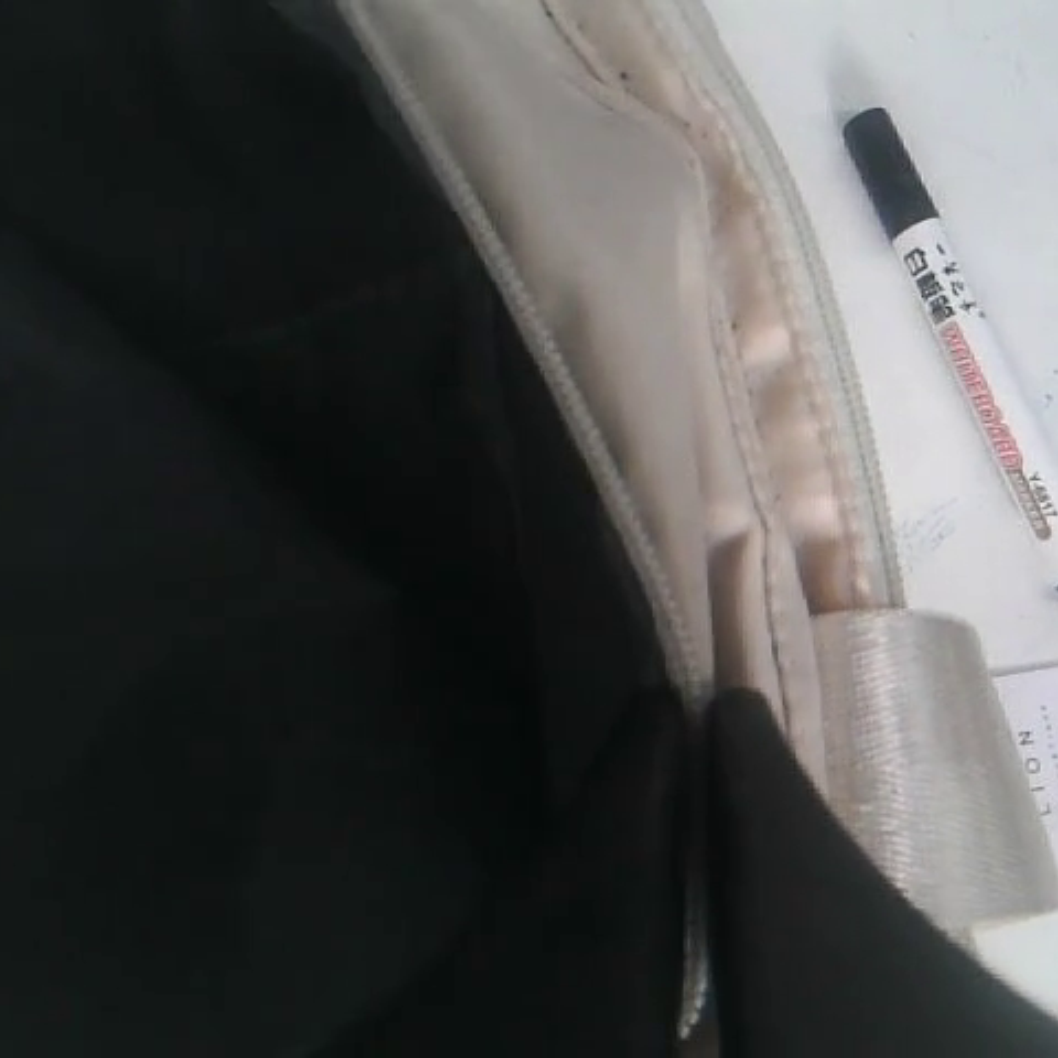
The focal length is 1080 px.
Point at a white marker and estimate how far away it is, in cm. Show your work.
Position in the image: (975, 351)
Endpoints: (950, 369), (999, 345)
Span in pixels = √((999 - 950)² + (369 - 345)²) = 55 px
Physical span ≈ 1.3 cm
Distance from the camera = focal length × physical span / span in pixels = 1080 × 1.3 / 55 = 25.5 cm
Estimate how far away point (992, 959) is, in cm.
24.4
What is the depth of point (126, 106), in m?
0.218
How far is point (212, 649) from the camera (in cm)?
19.6
